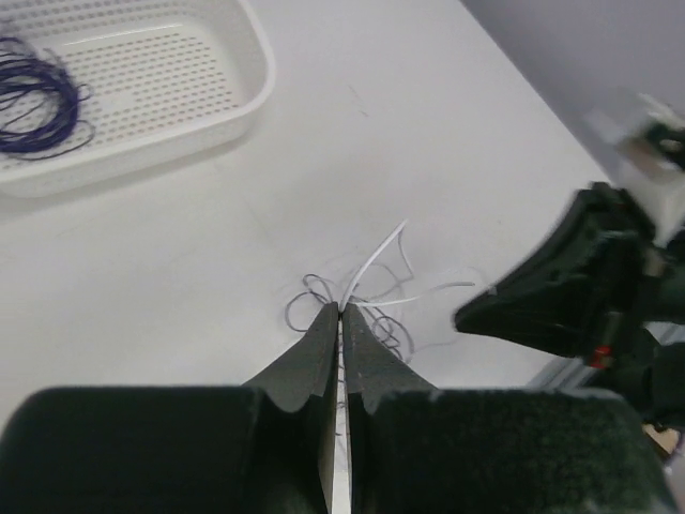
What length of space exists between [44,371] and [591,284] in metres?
0.48

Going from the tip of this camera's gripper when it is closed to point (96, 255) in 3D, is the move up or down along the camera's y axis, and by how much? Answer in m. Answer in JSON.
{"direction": "up", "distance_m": 0.026}

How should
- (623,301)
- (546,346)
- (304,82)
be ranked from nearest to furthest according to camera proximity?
(623,301) → (546,346) → (304,82)

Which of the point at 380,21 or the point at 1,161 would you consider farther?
the point at 380,21

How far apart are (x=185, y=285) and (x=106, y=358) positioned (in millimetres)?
106

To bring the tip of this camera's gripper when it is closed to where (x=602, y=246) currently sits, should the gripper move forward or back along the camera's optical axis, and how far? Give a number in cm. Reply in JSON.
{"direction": "forward", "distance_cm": 8.2}

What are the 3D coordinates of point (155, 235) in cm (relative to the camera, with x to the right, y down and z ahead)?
(-21.4, -3.2, 47.2)

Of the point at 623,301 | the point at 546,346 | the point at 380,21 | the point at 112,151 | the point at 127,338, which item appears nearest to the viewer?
the point at 623,301

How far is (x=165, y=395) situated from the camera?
0.03 metres

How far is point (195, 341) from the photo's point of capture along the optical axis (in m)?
0.45

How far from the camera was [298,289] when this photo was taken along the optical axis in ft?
1.60

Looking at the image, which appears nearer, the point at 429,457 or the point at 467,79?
the point at 429,457

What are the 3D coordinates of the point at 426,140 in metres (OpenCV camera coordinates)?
(0.116, -0.175, 0.598)

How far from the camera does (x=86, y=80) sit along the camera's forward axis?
0.51 metres

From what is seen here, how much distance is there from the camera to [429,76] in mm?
638

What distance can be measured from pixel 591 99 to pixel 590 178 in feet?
0.47

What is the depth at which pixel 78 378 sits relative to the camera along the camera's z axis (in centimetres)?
41.2

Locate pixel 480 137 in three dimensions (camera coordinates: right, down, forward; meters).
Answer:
(0.200, -0.187, 0.622)

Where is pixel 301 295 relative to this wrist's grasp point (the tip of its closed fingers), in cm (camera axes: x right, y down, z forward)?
(-4.9, 1.9, 33.8)

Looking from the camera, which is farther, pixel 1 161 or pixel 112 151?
pixel 1 161

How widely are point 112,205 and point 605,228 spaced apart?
0.47 metres

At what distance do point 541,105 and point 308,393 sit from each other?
2.405 ft

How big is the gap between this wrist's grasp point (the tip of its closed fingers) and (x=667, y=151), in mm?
181

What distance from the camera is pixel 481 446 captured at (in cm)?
3.1

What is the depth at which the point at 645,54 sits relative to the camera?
591 mm

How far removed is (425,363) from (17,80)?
577mm

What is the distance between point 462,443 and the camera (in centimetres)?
3.1
